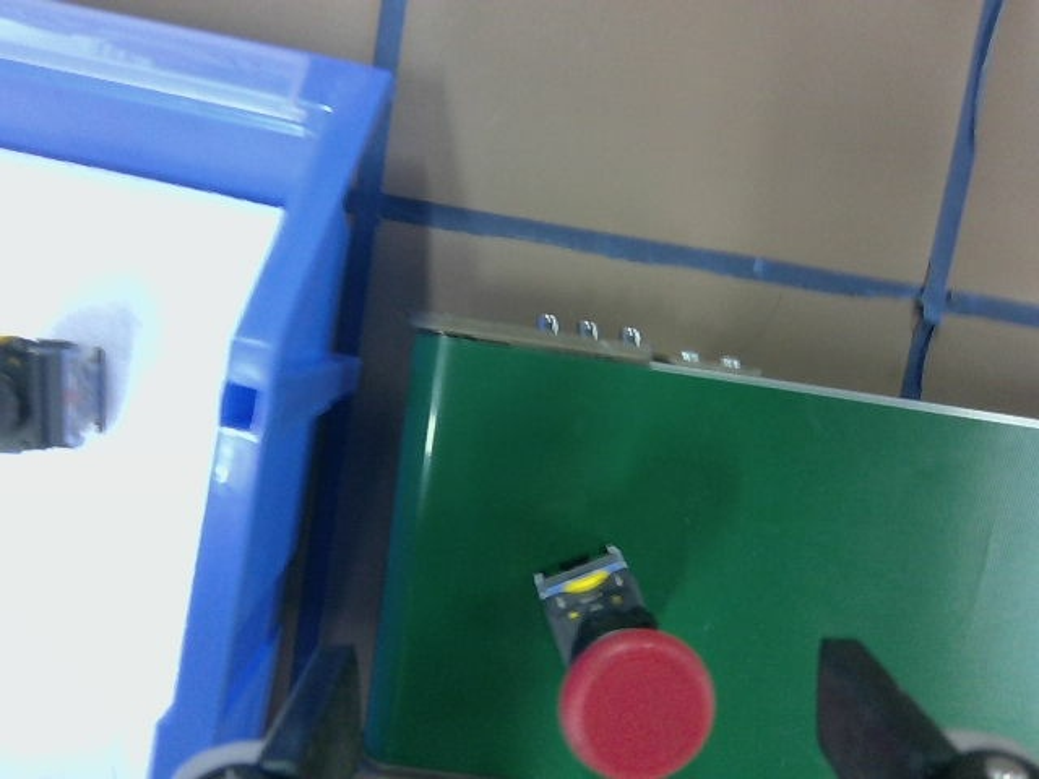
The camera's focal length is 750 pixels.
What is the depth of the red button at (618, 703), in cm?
20.1
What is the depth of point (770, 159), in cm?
31.7
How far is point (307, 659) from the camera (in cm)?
32.5
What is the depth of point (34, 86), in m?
0.24
